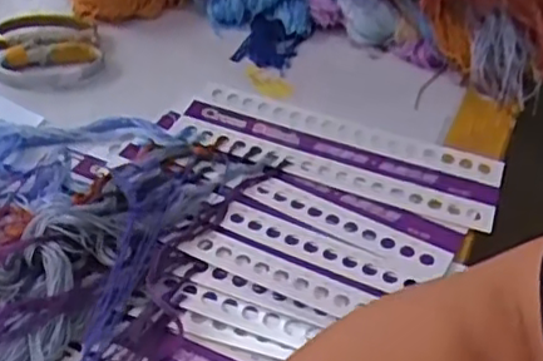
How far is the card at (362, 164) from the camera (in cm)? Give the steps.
Edges: (189, 102), (494, 215)
Real span ≈ 24.9 cm
Apparent span = √((494 - 189)² + (215 - 102)²) = 325 px
Focal length ≈ 730 px
Depth = focal length · real span / apparent span = 730 · 24.9 / 325 = 55.9 cm
